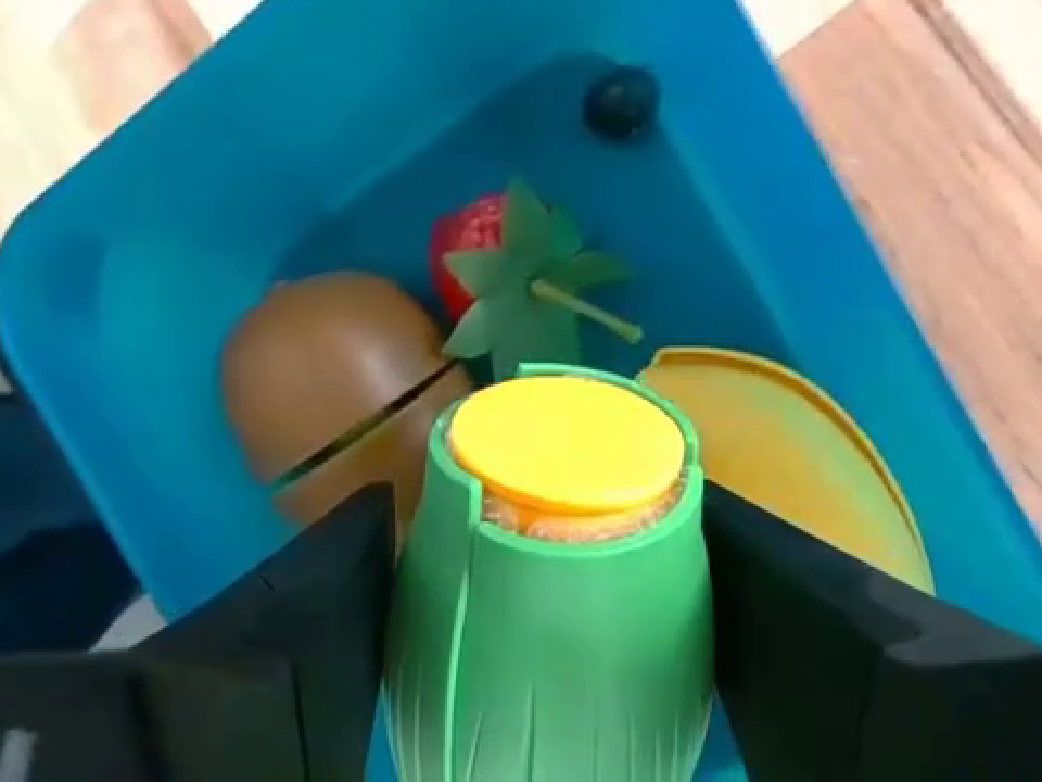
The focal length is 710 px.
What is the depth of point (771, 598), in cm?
7.5
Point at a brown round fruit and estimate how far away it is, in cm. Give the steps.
Location: (324, 392)
Edges: (281, 511), (389, 281)
Size in pixels = sqrt((389 - 281)**2 + (511 - 281)**2) = 254 px
True size ~ 5.1 cm
Distance from the camera = focal length * true size / size in pixels = 710 * 5.1 / 254 = 14.3 cm
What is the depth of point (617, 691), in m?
0.075
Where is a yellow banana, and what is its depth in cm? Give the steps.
Location: (793, 470)
Edges: (650, 364), (917, 522)
Size in pixels = sqrt((917 - 650)**2 + (522 - 364)**2) = 310 px
True size ~ 5.5 cm
Distance from the camera = focal length * true size / size in pixels = 710 * 5.5 / 310 = 12.6 cm
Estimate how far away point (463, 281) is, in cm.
13.2
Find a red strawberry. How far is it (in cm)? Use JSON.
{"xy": [478, 240], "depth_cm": 13.4}
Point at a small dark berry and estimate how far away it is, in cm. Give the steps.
Location: (617, 98)
Edges: (620, 66), (620, 142)
Size in pixels = 142 - 66 = 76 px
True size ~ 1.5 cm
Distance from the camera = focal length * true size / size in pixels = 710 * 1.5 / 76 = 14.0 cm
